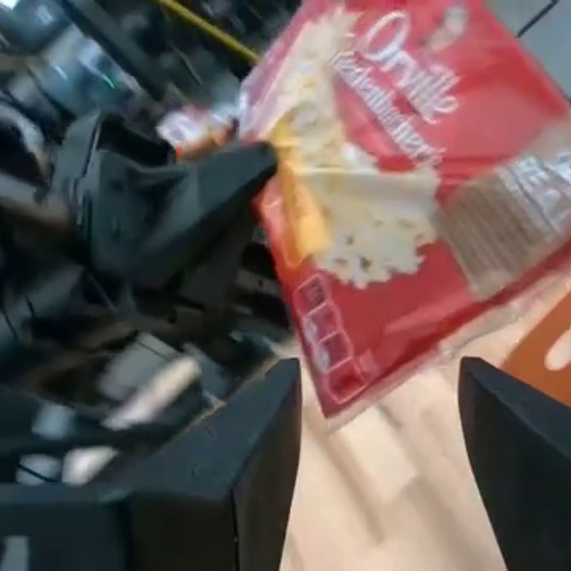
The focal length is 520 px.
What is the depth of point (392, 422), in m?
0.496
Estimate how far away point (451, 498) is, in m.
0.407
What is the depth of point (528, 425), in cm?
7.6
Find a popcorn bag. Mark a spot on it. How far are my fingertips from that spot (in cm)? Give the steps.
Where the fingertips would meet: pixel (385, 376), depth ≈ 10.9 cm
Popcorn bag: pixel (444, 191), depth ≈ 13.9 cm
Forward = object depth - fingertip depth = 13.9 - 10.9 = 3.0 cm
Right of the fingertips ≈ 1.9 cm
Down from the fingertips ≈ -4.5 cm
Total distance = √(forward² + right² + down²) = √(3.0² + 1.9² + (-4.5)²) = 5.7 cm
